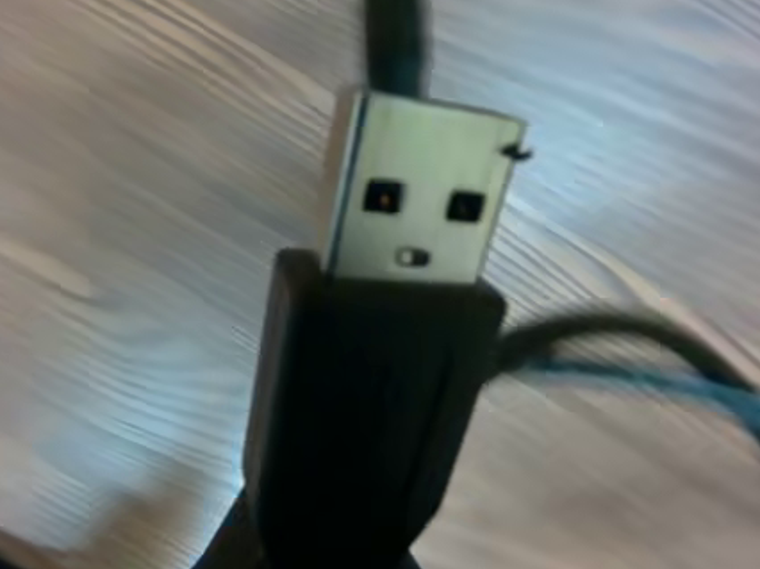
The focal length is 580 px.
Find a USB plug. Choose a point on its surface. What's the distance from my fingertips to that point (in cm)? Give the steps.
Where the fingertips would meet: at (313, 482), depth ≈ 9.5 cm
USB plug: at (421, 154), depth ≈ 7.0 cm
Forward = object depth − fingertip depth = 7.0 − 9.5 = -2.5 cm
Right of the fingertips ≈ 1.3 cm
Down from the fingertips ≈ -4.8 cm
Total distance = √(forward² + right² + down²) = √((-2.5)² + 1.3² + (-4.8)²) = 5.6 cm
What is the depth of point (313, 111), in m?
0.302
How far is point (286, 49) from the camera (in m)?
0.297
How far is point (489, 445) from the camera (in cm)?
33.2
